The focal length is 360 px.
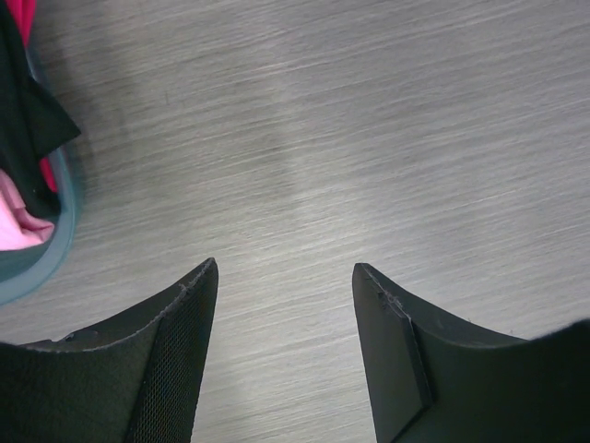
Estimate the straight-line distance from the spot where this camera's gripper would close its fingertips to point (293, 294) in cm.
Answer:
21.4

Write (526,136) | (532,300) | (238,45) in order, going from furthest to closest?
(532,300) > (526,136) > (238,45)

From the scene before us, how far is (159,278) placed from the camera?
0.347m

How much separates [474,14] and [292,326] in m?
0.332

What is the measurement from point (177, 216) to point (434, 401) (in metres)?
0.302

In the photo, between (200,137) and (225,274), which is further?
(225,274)

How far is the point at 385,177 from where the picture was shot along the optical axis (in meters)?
0.338

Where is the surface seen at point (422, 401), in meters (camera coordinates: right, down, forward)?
(0.026, 0.036, 0.074)

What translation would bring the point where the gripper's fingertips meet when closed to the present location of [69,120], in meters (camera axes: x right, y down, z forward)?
(-0.148, -0.087, 0.090)

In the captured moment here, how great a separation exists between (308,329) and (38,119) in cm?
28.4

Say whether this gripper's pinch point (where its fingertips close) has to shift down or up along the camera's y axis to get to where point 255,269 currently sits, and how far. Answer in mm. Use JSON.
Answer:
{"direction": "down", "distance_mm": 26}

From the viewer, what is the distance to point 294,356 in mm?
371

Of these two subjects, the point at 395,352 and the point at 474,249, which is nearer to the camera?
the point at 395,352

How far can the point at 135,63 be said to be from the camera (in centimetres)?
30.7

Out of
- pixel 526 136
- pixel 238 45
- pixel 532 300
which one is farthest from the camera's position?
pixel 532 300

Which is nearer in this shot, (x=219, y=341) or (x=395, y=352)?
(x=395, y=352)

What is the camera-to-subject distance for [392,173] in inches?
13.30

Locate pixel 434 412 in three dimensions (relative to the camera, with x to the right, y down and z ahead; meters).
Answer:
(0.028, 0.037, 0.071)

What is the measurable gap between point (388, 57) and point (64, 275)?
36.1cm

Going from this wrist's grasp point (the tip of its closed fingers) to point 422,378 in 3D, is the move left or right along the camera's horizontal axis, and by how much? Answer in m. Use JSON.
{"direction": "right", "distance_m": 0.030}

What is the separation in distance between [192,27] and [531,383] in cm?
33.9

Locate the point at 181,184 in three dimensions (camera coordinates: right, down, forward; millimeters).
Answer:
(-105, -36, 330)

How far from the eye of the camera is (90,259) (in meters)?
0.339

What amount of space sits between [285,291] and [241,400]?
0.426 ft

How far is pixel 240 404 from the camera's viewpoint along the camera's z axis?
379 mm

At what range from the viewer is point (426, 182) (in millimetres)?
341

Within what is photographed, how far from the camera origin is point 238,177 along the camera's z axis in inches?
13.04
